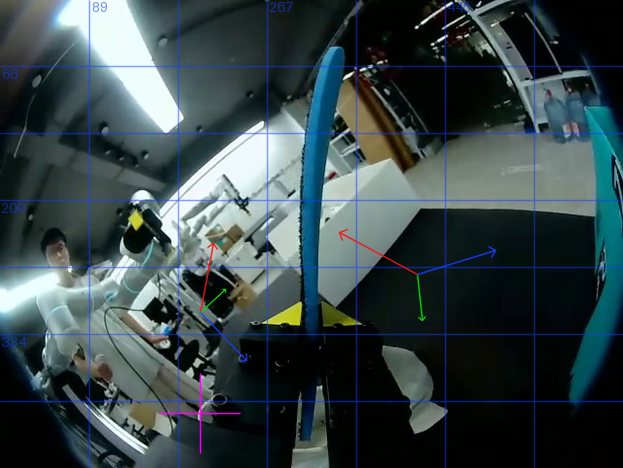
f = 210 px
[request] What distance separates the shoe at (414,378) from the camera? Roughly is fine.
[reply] In camera coordinates, the shoe at (414,378) has a depth of 0.1 m.
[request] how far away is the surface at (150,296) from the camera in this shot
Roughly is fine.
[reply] The camera's distance to the surface at (150,296) comes out to 3.7 m.
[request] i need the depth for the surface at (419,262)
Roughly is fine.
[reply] Measured from the camera, the surface at (419,262) is 0.3 m away.
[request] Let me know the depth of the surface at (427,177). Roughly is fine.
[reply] The z-distance from the camera to the surface at (427,177) is 2.3 m.
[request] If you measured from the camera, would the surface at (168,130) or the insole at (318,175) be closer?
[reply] Out of the surface at (168,130) and the insole at (318,175), closest to the camera is the insole at (318,175).
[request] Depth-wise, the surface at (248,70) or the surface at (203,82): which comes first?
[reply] Of the surface at (248,70) and the surface at (203,82), nearest the camera position is the surface at (203,82).
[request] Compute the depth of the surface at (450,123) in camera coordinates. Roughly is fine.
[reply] The camera depth at the surface at (450,123) is 3.0 m.
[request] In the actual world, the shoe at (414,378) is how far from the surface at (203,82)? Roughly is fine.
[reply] The vector from the shoe at (414,378) to the surface at (203,82) has a length of 4.1 m.
